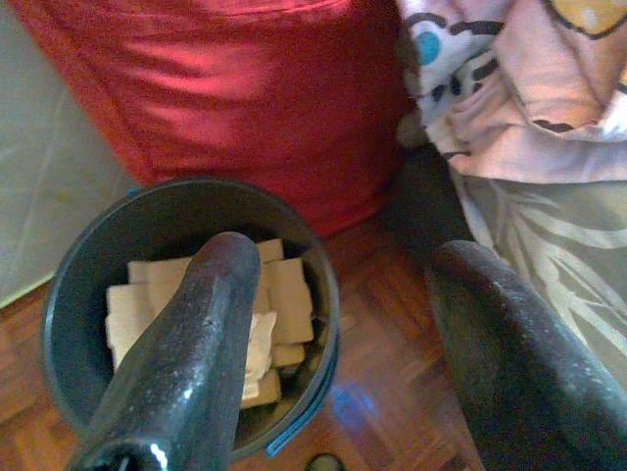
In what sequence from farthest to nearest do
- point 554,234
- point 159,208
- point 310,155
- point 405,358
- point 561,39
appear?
point 405,358, point 310,155, point 159,208, point 554,234, point 561,39

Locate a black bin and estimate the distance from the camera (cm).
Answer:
[87, 245], 42.4 cm

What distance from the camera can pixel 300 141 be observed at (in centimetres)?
48.4

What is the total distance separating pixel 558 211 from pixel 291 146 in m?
0.29

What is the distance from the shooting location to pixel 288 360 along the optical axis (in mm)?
488

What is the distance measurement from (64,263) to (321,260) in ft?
0.88

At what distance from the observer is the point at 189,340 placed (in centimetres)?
6.1

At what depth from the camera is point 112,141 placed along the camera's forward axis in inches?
15.51

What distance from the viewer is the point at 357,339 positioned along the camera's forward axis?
671 mm

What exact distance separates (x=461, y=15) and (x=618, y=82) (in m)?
0.13

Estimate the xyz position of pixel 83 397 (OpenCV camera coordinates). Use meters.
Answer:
(-0.231, 0.163, 0.394)

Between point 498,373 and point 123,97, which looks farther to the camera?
point 123,97

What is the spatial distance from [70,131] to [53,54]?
0.728 feet

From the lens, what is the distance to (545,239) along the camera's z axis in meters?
0.39

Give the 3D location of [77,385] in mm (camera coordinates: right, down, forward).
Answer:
(-240, 152, 398)

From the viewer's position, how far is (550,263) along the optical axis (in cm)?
39.3

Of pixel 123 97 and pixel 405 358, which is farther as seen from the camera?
pixel 405 358

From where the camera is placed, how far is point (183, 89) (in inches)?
13.35
